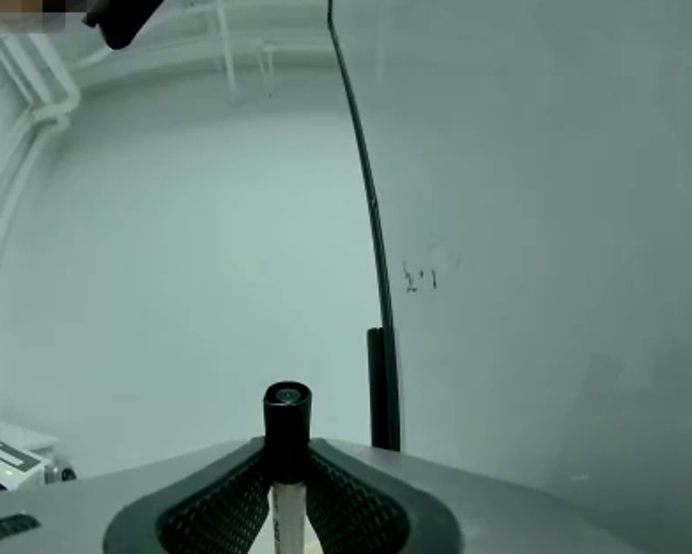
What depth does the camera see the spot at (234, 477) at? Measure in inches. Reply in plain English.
The range from the camera to the spot at (234, 477) is 2.8 in.
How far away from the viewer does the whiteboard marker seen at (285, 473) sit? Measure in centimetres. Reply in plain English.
The distance between the lens and the whiteboard marker seen at (285, 473) is 9.0 cm.
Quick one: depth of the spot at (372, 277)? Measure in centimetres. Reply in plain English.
Relative to the camera, the spot at (372, 277) sits at a depth of 148.1 cm.
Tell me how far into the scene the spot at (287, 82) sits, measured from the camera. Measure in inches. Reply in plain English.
The range from the camera to the spot at (287, 82) is 76.4 in.
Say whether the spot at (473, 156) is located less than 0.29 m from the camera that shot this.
yep
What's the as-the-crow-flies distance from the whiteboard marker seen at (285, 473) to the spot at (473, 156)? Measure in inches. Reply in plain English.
distance from the whiteboard marker seen at (285, 473) to the spot at (473, 156) is roughly 6.4 in
